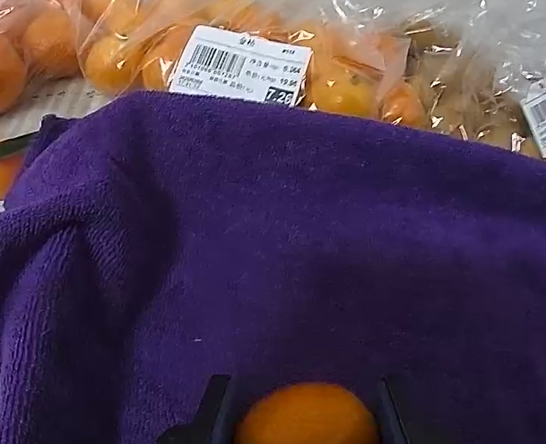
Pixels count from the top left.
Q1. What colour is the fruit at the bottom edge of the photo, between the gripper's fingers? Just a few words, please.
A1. Bright orange.

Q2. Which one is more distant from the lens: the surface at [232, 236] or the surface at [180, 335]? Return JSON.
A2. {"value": "surface at [232, 236]"}

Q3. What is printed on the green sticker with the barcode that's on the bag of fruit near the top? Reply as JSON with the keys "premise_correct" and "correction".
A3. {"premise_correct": false, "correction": "The barcode sticker on the bag is white, not green; it has black printing on it."}

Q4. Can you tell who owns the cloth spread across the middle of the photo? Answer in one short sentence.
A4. No, the photo doesn't show who owns the cloth.

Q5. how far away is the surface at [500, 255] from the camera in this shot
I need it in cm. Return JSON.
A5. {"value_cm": 17.8}

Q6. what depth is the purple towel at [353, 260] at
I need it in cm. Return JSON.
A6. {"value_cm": 16.5}

